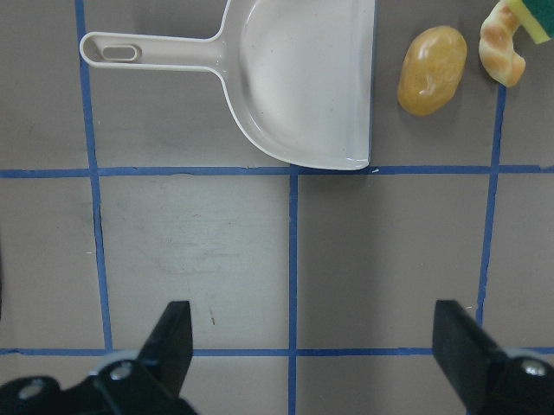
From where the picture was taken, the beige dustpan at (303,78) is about 18.2 inches away.
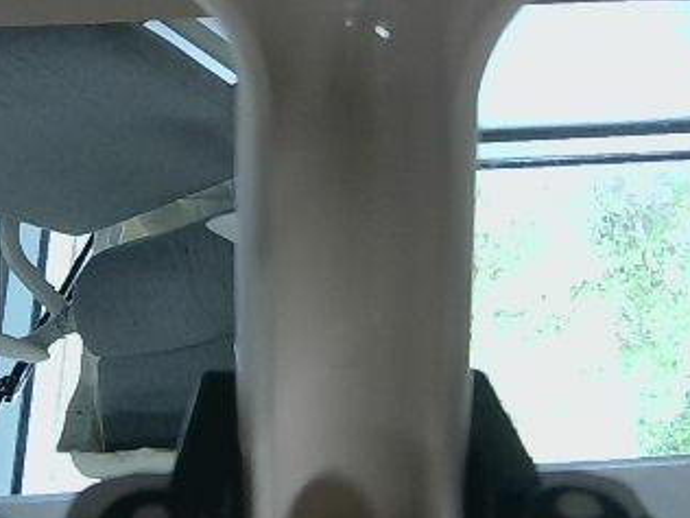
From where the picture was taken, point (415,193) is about 5.4 inches away.
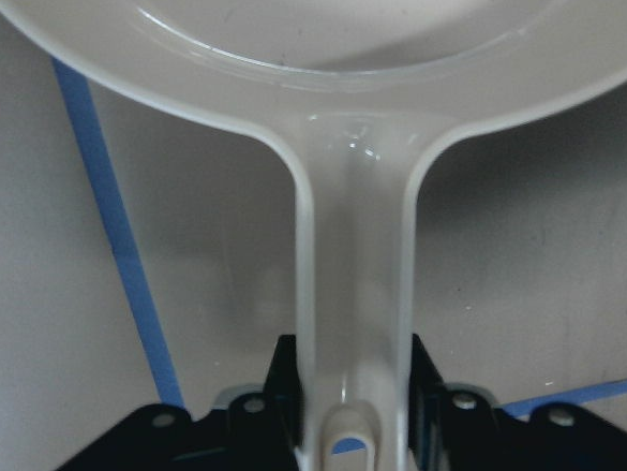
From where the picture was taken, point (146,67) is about 5.8 inches away.
